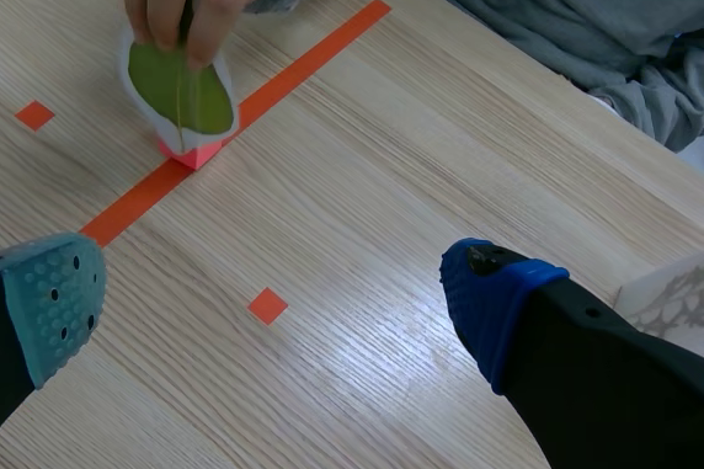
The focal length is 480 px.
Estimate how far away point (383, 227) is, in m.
0.365
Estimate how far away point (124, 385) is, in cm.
27.6
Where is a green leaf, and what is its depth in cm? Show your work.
Pixel: (188, 96)
Edge pixels: (129, 58), (232, 119)
Apparent size = sqrt((232 - 129)^2 + (119 - 58)^2) = 120 px
Physical size: about 7.1 cm
Distance from the camera = focal length * physical size / apparent size = 480 * 7.1 / 120 = 28.4 cm
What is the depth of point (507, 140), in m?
0.437
